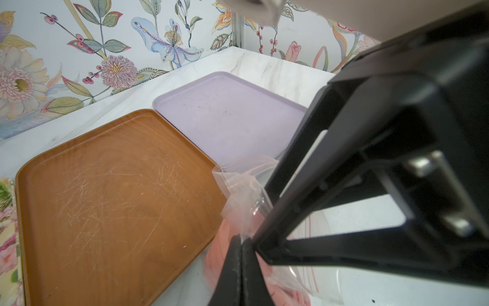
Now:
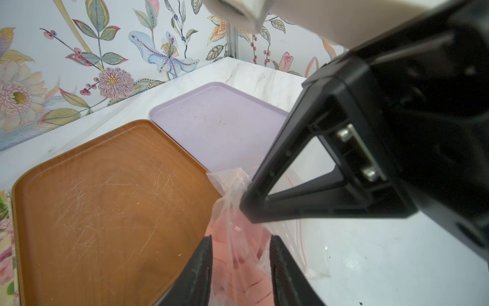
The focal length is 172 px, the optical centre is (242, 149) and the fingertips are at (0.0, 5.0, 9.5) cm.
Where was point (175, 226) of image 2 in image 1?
[179, 217]
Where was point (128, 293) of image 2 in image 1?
[133, 283]
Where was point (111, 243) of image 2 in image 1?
[115, 233]
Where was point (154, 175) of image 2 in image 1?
[158, 165]
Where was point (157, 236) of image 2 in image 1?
[162, 227]
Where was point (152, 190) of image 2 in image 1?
[156, 180]
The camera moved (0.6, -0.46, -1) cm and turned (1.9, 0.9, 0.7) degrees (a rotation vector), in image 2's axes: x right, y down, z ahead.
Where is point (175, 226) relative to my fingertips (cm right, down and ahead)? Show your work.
In image 1: (179, 217)
Lens distortion: small
Without the rotation = (179, 217) rotated by (-1.9, -0.9, -0.7) degrees = (176, 225)
Disparity in x = 176 - 175 = 1 px, too small to triangulate
Depth by eye: about 22.5 cm
Right of the camera: about -8.8 cm
Down from the camera: about 9.5 cm
From the fingertips = (right, down, depth) - fingertips = (-8.8, 9.5, 22.5) - (0.0, 5.0, 9.5) = (-8.8, 4.5, 13.0) cm
Between the fingers? no
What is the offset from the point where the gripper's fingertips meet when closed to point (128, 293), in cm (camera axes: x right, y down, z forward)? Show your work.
In image 1: (133, 283)
Lens distortion: small
Without the rotation = (133, 283) rotated by (-1.9, -0.9, -0.7) degrees = (128, 295)
Disparity in y = 295 - 293 = 2 px, too small to triangulate
Depth by eye: about 17.9 cm
Right of the camera: about -11.8 cm
Down from the camera: about 14.1 cm
From the fingertips = (right, down, depth) - fingertips = (-11.8, 14.1, 17.9) - (0.0, 5.0, 9.5) = (-11.8, 9.1, 8.4) cm
Between the fingers? no
